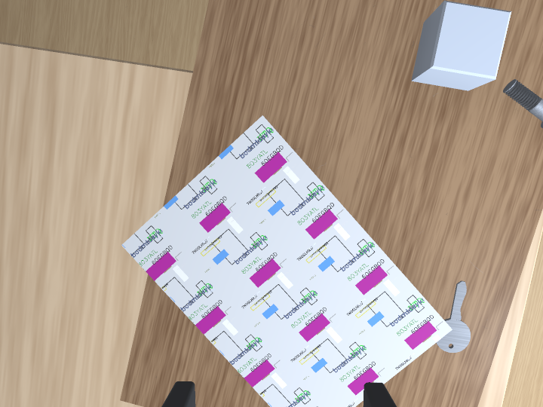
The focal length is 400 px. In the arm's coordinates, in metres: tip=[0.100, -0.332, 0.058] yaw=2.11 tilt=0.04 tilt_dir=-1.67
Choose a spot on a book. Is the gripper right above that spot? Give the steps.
Book: pixel (284, 278)
Going straight down, the gripper lands at: (285, 277)
Error right in the image ≈ -0.001 m
Error up in the image ≈ -0.001 m
Image right, in the arm's axes = (cos(yaw), sin(yaw)) = (cos(2.11), sin(2.11)) = (-0.513, 0.858)
Image up, in the arm's axes = (-sin(yaw), cos(yaw)) = (-0.858, -0.513)
Move = error right × image right + error up × image up = -0.001 × (-0.513, 0.858) + (-0.001) × (-0.858, -0.513) = (0.001, 0.000) m
Goal = tip + move = (0.100, -0.332) + (0.001, 0.000) = (0.101, -0.332) m
Distance to move = √(0.001² + 0.000²) = 0.001 m
Lined up (within 0.02 m)? 0.001 < 0.02, so yes
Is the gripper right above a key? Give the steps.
Key: pixel (458, 325)
Going straight down, the gripper lands at: (285, 277)
Error right in the image ≈ 0.138 m
Error up in the image ≈ -0.048 m
Image right, in the arm's axes = (cos(yaw), sin(yaw)) = (cos(2.11), sin(2.11)) = (-0.513, 0.858)
Image up, in the arm's axes = (-sin(yaw), cos(yaw)) = (-0.858, -0.513)
Move = error right × image right + error up × image up = 0.138 × (-0.513, 0.858) + (-0.048) × (-0.858, -0.513) = (-0.030, 0.143) m
Goal = tip + move = (0.100, -0.332) + (-0.030, 0.143) = (0.070, -0.189) m
Distance to move = √((-0.030)² + 0.143²) = 0.146 m
Lined up (within 0.02 m)? 0.146 ≥ 0.02, so no
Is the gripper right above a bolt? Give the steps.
Bolt: pixel (525, 98)
Going straight down, the gripper lands at: (285, 277)
Error right in the image ≈ 0.175 m
Error up in the image ≈ 0.129 m
Image right, in the arm's axes = (cos(yaw), sin(yaw)) = (cos(2.11), sin(2.11)) = (-0.513, 0.858)
Image up, in the arm's axes = (-sin(yaw), cos(yaw)) = (-0.858, -0.513)
Move = error right × image right + error up × image up = 0.175 × (-0.513, 0.858) + 0.129 × (-0.858, -0.513) = (-0.200, 0.084) m
Goal = tip + move = (0.100, -0.332) + (-0.200, 0.084) = (-0.100, -0.248) m
Distance to move = √((-0.200)² + 0.084²) = 0.217 m
Lined up (within 0.02 m)? 0.217 ≥ 0.02, so no
